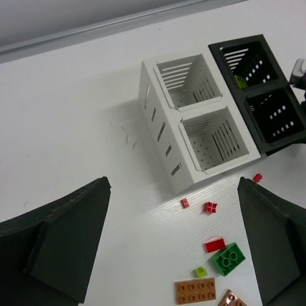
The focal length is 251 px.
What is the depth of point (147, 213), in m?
0.42
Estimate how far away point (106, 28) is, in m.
0.52
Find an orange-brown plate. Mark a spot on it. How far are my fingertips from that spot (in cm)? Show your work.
Where the fingertips would meet: pixel (172, 184), depth: about 14.9 cm
Orange-brown plate: pixel (196, 290), depth: about 39.4 cm
Ahead = object depth - fingertip depth = 39.4 - 14.9 = 24.5 cm
Right of the fingertips: about 2.7 cm
Down from the fingertips: about 19.9 cm
Distance = sqrt(ahead^2 + right^2 + down^2) = sqrt(24.5^2 + 2.7^2 + 19.9^2) = 31.7 cm
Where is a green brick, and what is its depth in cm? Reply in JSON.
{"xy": [231, 257], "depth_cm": 41.8}
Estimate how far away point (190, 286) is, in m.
0.39
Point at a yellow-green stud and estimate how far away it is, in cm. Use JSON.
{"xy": [200, 273], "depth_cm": 40.6}
